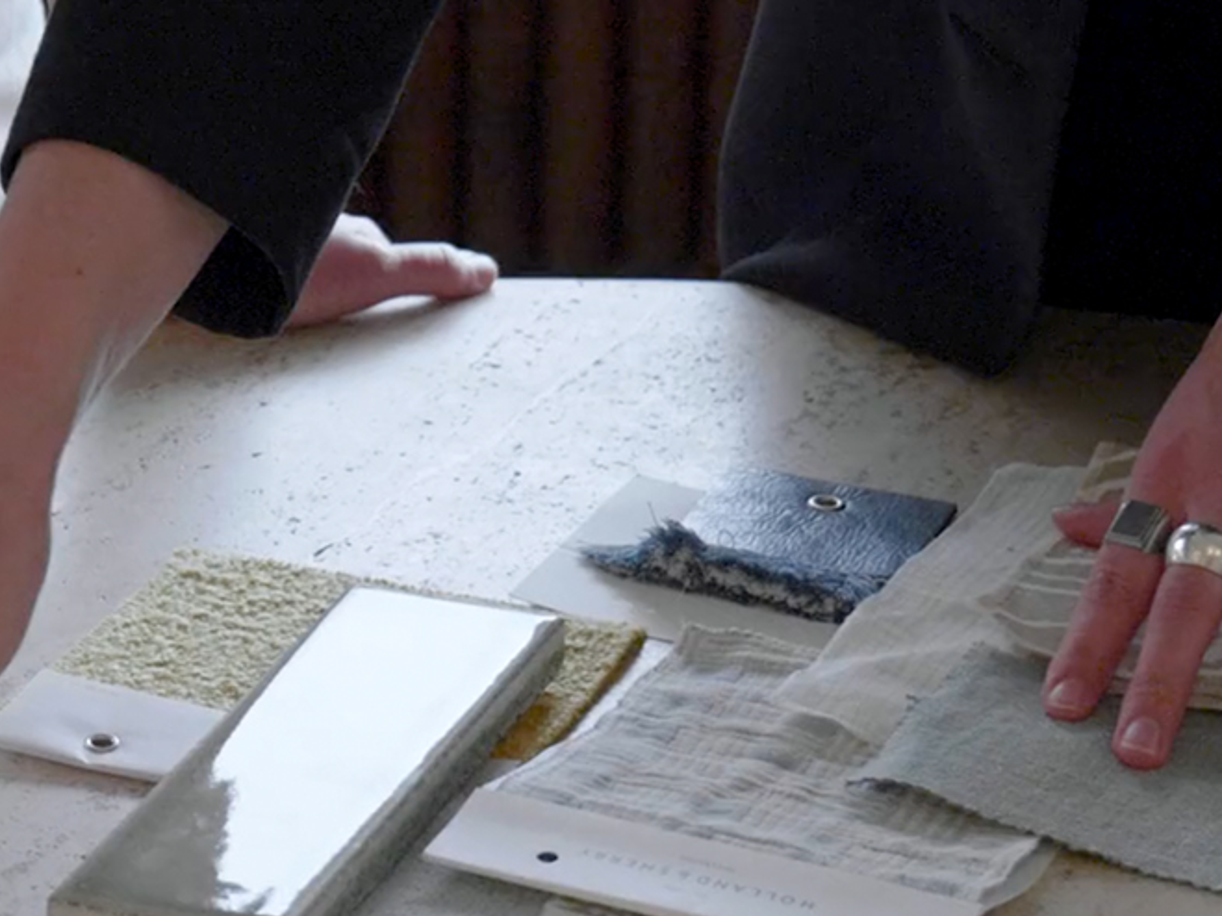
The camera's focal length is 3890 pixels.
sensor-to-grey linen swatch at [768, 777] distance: 109.9 centimeters
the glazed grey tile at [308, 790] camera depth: 107.1 centimeters
